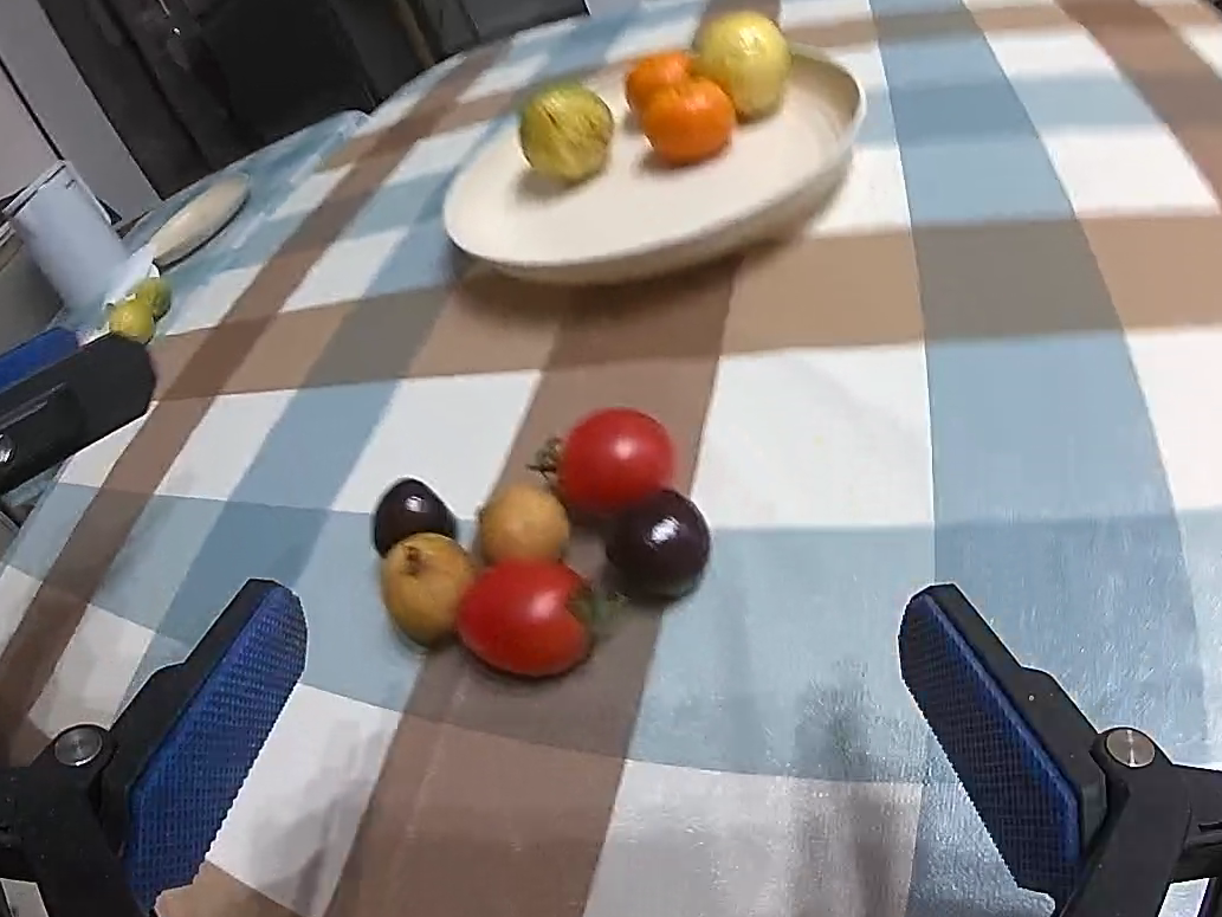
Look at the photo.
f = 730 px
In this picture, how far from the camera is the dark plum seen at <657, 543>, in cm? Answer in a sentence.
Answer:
From the viewpoint of this photo, the dark plum seen at <657, 543> is 16.7 cm away.
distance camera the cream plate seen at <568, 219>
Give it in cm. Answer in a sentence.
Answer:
From where the picture was taken, the cream plate seen at <568, 219> is about 32.6 cm away.
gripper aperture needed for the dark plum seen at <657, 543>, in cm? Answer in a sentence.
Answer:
Width-wise, the dark plum seen at <657, 543> comes in at 2.6 cm.
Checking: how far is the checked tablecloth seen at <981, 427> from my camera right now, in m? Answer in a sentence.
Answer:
The distance between the lens and the checked tablecloth seen at <981, 427> is 0.178 m.
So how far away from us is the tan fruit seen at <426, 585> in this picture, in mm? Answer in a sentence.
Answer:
From the lens, the tan fruit seen at <426, 585> is about 176 mm away.
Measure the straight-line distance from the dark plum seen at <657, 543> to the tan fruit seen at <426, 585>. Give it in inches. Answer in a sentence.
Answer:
A straight line from the dark plum seen at <657, 543> to the tan fruit seen at <426, 585> would be 2.3 in long.
